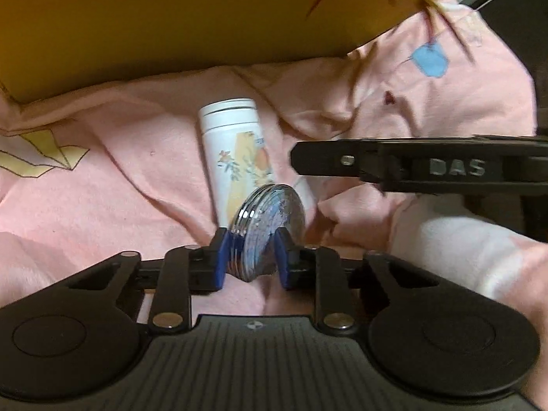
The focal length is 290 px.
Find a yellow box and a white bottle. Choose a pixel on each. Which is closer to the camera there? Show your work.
Yellow box: pixel (58, 25), depth ≈ 9.6 cm
White bottle: pixel (236, 156), depth ≈ 17.5 cm
Compare the depths: 9.6 < 17.5
Closer to the camera: yellow box
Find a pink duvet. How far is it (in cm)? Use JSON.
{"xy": [47, 188], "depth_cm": 12.6}
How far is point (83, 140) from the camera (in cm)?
14.9
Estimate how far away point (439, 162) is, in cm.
10.3
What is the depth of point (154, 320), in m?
0.058
